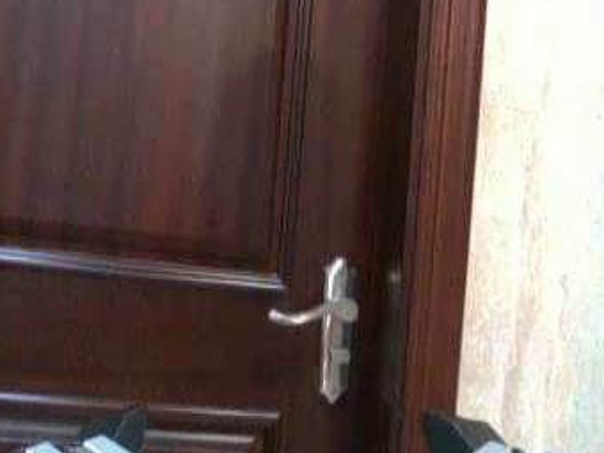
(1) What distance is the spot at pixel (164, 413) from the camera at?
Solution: 719 millimetres
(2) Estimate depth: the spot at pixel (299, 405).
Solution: 757 millimetres
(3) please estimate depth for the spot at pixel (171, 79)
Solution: 727 millimetres
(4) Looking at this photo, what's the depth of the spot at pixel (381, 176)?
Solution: 769 millimetres
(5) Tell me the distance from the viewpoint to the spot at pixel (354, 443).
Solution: 766 millimetres
